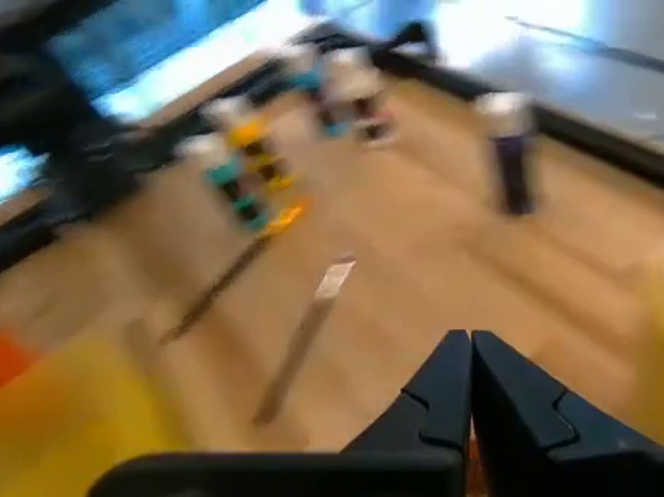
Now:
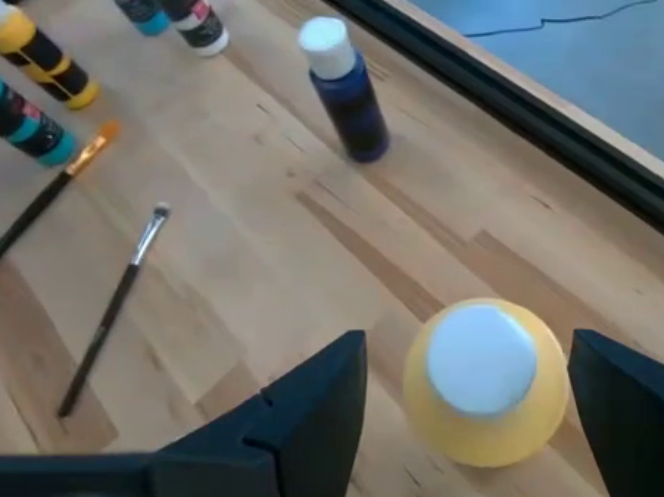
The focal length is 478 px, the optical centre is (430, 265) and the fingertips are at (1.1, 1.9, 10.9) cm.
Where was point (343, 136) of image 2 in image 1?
[506, 191]
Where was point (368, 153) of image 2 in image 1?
[524, 207]
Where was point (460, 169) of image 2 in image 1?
[606, 217]
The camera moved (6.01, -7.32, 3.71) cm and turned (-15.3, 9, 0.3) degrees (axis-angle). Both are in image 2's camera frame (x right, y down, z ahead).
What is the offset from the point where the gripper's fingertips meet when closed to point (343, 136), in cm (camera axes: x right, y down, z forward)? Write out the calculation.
In image 1: (506, 191)
Lens distortion: small
Without the rotation = (506, 191) rotated by (15.3, -9, -0.3) degrees = (432, 53)
Disparity in x = 432 - 343 = 89 px
Pixels from centre = 432 - 430 = 2 px
Depth = (focal length * move right - pixels from centre * move ahead) / disparity = (478 * 6.01 - 2 * 3.71) / 89 = (2872.78 - 7.42) / 89 = 2865.36 / 89 = 32.2 cm
Right of the camera = (x - centre x) * depth / focal length = (343 - 430) * 32.2 / 478 = -5.9 cm
Down from the camera = (y - centre y) * depth / focal length = (136 - 265) * 32.2 / 478 = -8.7 cm
Offset = (right, down, depth) - fingertips = (-5.9, -8.7, 32.2) - (1.1, 1.9, 10.9) = (-7.0, -10.6, 21.3) cm
Would closing now pinch that exact spot? no
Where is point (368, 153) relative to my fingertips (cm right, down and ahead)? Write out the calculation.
In image 1: (524, 207)
Lens distortion: small
Without the rotation = (524, 207) rotated by (15.3, -9, -0.3) degrees = (451, 72)
Disparity in x = 451 - 368 = 83 px
Pixels from centre = 451 - 430 = 21 px
Depth = (focal length * move right - pixels from centre * move ahead) / disparity = (478 * 6.01 - 21 * 3.71) / 83 = (2872.78 - 77.91) / 83 = 2794.87 / 83 = 33.7 cm
Right of the camera = (x - centre x) * depth / focal length = (368 - 430) * 33.7 / 478 = -4.4 cm
Down from the camera = (y - centre y) * depth / focal length = (153 - 265) * 33.7 / 478 = -7.9 cm
Offset = (right, down, depth) - fingertips = (-4.4, -7.9, 33.7) - (1.1, 1.9, 10.9) = (-5.5, -9.8, 22.8) cm
Would closing now pinch that exact spot? no
